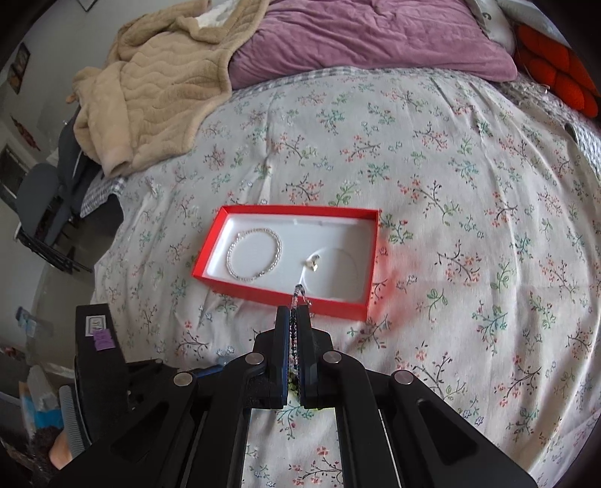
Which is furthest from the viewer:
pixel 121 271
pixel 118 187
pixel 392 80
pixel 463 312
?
pixel 118 187

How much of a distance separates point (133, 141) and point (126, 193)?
181mm

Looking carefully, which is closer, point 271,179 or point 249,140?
point 271,179

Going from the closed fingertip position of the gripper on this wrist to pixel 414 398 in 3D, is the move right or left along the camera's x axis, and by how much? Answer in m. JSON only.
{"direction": "right", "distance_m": 0.033}

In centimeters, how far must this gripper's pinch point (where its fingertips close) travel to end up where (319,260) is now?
11.2

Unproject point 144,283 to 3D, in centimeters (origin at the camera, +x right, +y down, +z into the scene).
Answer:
(-27.5, 5.4, 35.9)

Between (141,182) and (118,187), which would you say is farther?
(118,187)

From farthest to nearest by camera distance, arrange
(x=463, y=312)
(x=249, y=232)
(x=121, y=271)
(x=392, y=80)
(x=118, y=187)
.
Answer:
(x=118, y=187)
(x=121, y=271)
(x=392, y=80)
(x=249, y=232)
(x=463, y=312)

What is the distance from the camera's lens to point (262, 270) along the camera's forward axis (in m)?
0.246

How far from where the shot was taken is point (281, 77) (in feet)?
1.643

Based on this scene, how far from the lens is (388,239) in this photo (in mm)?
257

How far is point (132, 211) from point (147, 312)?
1.406ft

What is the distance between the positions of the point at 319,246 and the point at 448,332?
165 mm

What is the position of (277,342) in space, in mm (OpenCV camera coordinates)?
(-7, 34, 86)

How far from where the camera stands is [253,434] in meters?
0.192

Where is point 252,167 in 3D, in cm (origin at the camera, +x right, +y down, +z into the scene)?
(-7.4, -15.5, 38.8)

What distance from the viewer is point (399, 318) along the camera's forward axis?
21.1cm

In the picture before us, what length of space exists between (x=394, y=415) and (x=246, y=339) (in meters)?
0.224

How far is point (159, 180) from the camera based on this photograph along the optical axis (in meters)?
0.498

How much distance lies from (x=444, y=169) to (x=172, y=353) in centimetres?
46.3

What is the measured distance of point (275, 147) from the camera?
0.369 metres

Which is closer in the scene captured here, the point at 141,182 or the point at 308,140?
the point at 308,140

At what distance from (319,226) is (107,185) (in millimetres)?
930

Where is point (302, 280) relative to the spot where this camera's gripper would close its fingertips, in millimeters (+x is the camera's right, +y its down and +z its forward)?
(7, -10, 101)

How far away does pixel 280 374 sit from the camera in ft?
0.230

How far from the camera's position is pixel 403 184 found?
10.83 inches

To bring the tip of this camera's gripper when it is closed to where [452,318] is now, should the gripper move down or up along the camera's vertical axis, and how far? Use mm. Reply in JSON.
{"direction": "down", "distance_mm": 29}
